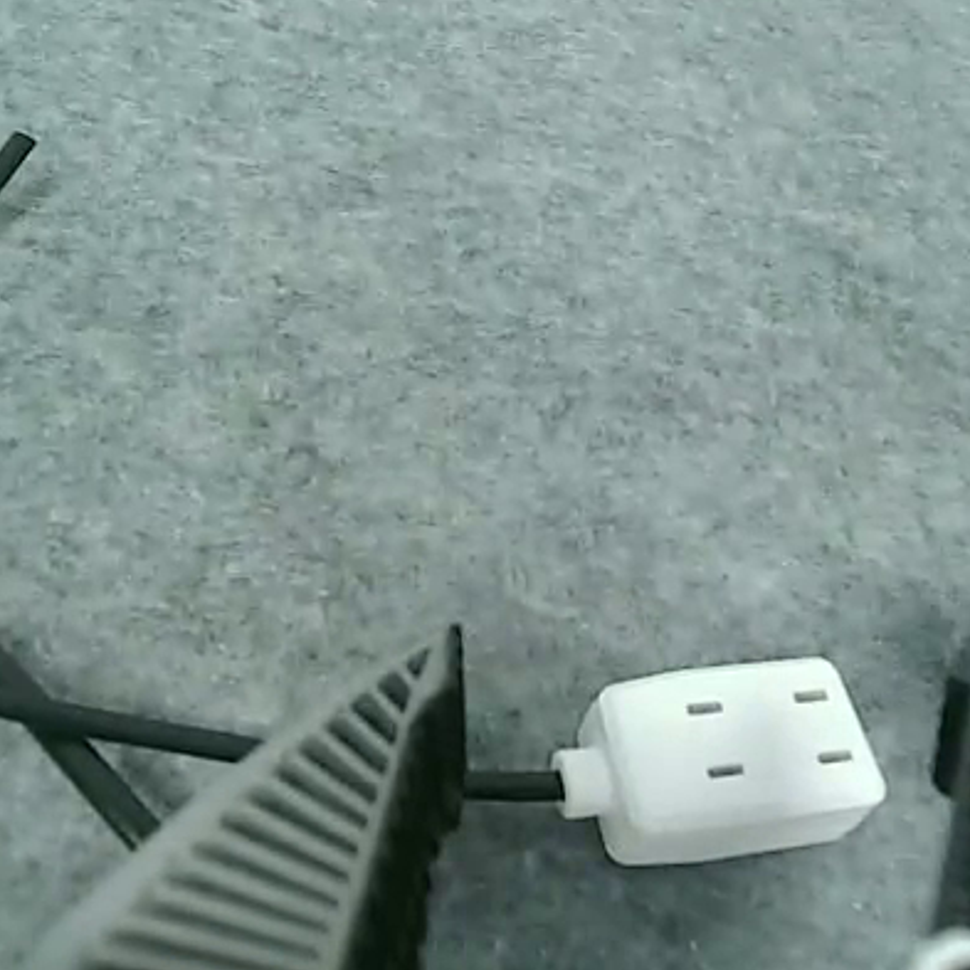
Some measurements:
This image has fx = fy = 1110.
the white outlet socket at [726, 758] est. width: 3.2 cm
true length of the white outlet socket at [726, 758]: 5.5 cm
